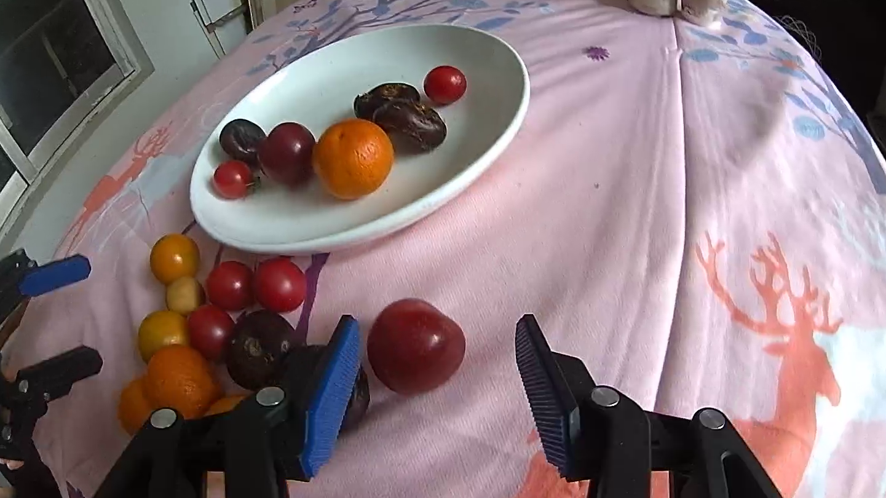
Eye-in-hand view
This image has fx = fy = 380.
Would a 19 millimetres slot accommodate the loose red plum widthwise? Yes or no?
No.
How far into the scene is the pink-clothed counter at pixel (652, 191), counting from the camera? Reply in plain English.
Approximately 192 millimetres.
